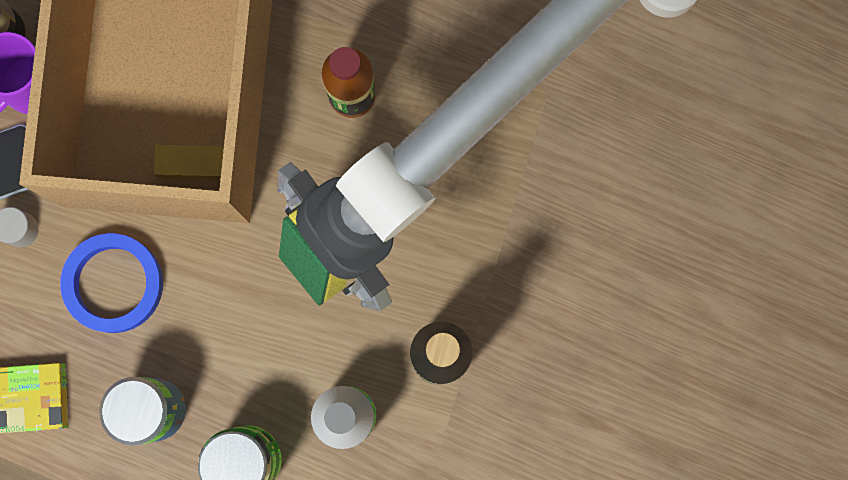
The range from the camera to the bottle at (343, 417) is one hundred thirty-eight centimetres.
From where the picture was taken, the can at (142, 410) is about one hundred forty centimetres away.
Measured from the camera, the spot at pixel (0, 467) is two hundred twenty-three centimetres away.
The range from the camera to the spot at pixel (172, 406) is one hundred forty-four centimetres.
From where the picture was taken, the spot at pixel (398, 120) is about one hundred fifty-six centimetres away.
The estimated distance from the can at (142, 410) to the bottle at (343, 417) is twenty centimetres.
